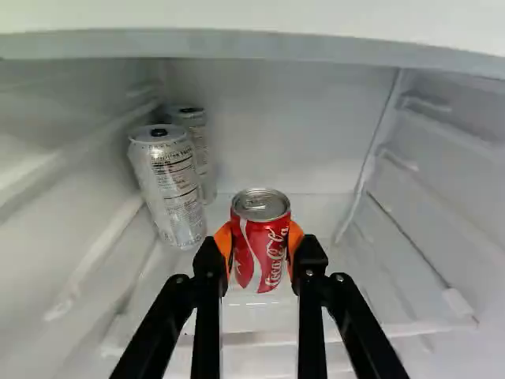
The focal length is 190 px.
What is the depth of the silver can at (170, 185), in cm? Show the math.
Real size ≈ 6.1 cm
Endpoints: (145, 196), (197, 175)
Size in the image = √((197 - 145)² + (196 - 175)²) = 56 px
Distance from the camera = focal length · real size / size in the image = 190 · 6.1 / 56 = 20.7 cm
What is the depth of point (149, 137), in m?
0.186
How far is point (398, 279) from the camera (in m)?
0.309
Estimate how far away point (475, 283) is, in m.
0.201
